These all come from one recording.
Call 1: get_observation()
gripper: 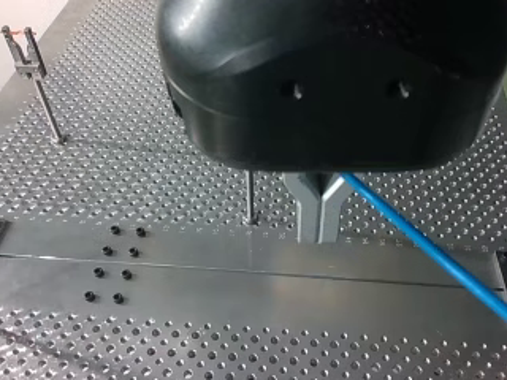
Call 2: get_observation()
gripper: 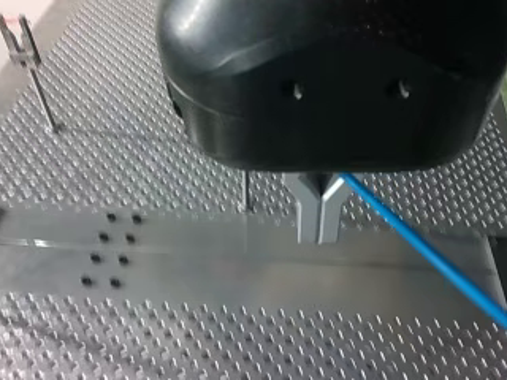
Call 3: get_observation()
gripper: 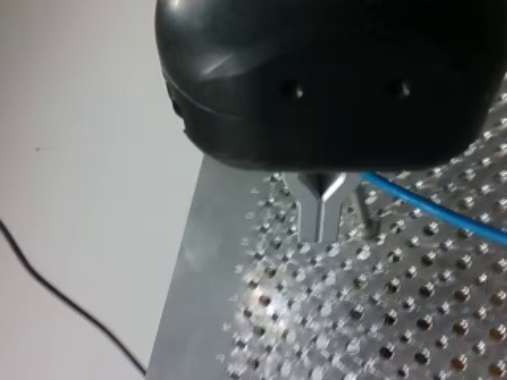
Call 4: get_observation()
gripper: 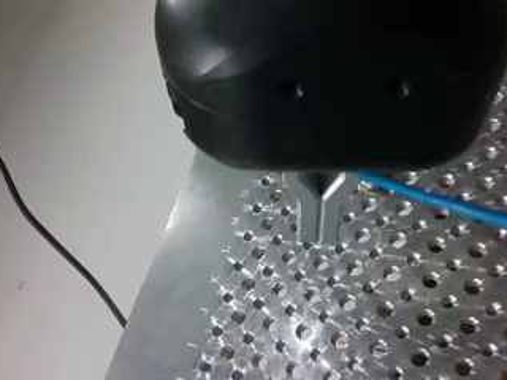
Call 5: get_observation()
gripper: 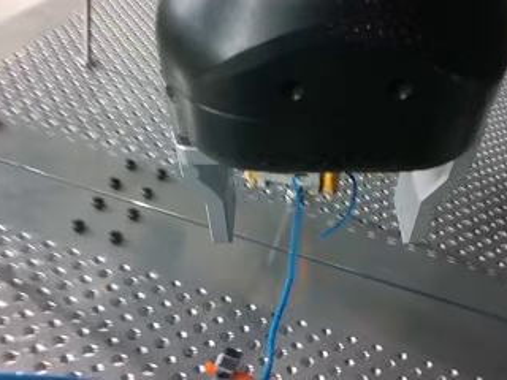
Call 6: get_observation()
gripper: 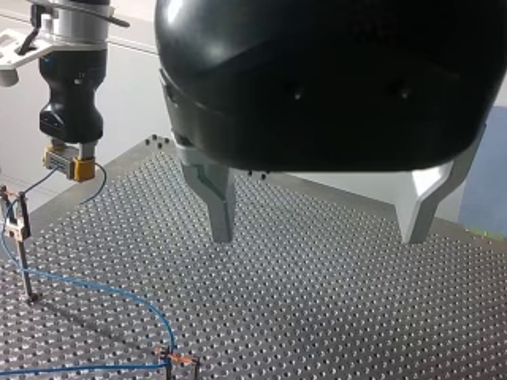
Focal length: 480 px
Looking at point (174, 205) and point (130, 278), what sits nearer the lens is point (130, 278).
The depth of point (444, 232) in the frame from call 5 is 0.476 m.
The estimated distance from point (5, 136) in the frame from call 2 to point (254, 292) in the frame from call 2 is 0.418 m.
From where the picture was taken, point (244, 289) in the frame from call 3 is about 0.325 m away.
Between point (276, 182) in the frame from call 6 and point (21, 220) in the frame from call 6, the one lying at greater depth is point (276, 182) in the frame from call 6.
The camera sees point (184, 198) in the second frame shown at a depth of 0.603 m.
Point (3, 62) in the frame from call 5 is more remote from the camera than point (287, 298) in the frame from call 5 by 0.176 m.
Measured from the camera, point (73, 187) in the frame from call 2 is 0.616 m away.
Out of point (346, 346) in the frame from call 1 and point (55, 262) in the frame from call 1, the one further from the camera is point (55, 262) in the frame from call 1.
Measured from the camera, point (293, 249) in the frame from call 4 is 0.284 m away.
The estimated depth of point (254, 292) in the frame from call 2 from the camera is 0.512 m.
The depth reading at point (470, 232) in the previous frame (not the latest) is 0.485 m.
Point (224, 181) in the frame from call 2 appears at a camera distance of 0.622 m.
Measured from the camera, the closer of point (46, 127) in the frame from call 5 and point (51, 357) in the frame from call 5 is point (51, 357) in the frame from call 5.
